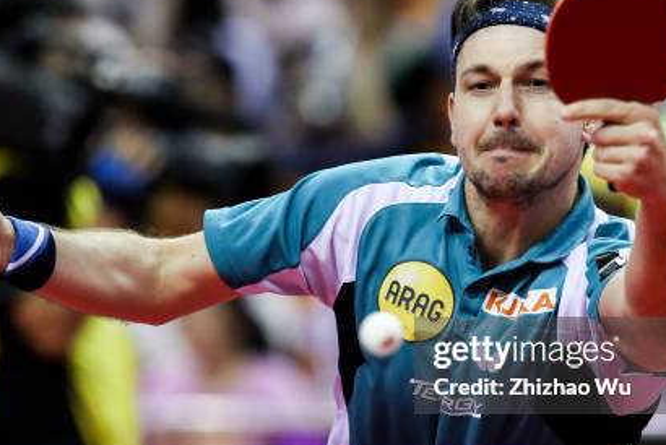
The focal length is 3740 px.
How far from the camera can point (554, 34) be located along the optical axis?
7.06 meters

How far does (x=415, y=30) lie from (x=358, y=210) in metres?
11.4

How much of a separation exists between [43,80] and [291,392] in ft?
5.85

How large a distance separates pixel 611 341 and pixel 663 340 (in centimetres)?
27

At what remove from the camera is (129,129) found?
1700cm

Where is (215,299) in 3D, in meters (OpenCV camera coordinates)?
(-0.26, 0.17, 8.30)

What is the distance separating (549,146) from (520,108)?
132mm

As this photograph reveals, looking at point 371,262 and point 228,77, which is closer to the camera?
point 371,262

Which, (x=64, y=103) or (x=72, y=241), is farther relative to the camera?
(x=64, y=103)

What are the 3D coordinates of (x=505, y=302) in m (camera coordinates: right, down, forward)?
(0.36, 0.17, 7.82)

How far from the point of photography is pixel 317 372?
53.8 feet

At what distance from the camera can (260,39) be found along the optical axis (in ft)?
70.1

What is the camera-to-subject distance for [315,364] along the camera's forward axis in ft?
54.2

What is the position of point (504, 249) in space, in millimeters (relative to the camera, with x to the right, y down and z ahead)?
(370, 58, 8071)

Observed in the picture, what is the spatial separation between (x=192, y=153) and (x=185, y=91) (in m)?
1.87

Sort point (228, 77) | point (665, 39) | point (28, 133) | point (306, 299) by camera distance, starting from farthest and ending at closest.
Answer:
point (228, 77)
point (306, 299)
point (28, 133)
point (665, 39)

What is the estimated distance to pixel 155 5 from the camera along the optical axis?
21.7 metres

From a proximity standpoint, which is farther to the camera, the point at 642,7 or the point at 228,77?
the point at 228,77

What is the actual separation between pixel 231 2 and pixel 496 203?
45.6 ft

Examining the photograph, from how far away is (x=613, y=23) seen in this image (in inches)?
277

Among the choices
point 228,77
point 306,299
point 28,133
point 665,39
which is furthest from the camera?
point 228,77

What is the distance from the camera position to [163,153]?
1688 cm

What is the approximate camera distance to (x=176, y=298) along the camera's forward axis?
8264 millimetres
